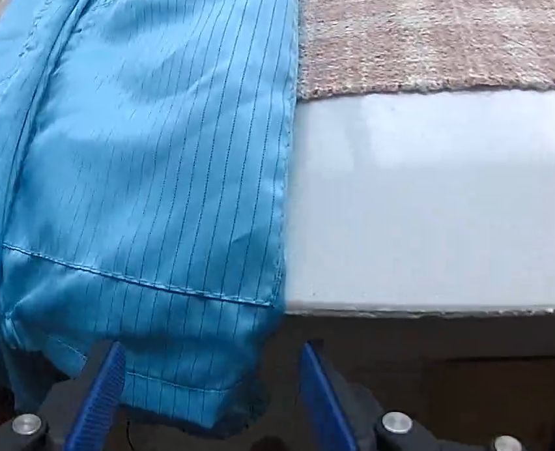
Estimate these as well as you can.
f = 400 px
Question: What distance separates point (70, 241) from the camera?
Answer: 15.1 cm

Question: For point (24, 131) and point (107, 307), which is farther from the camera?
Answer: Point (24, 131)

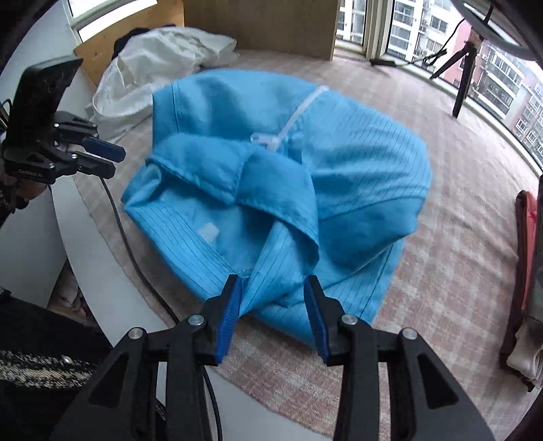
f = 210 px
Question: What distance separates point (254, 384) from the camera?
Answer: 15.1 cm

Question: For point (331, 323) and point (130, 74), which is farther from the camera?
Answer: Point (130, 74)

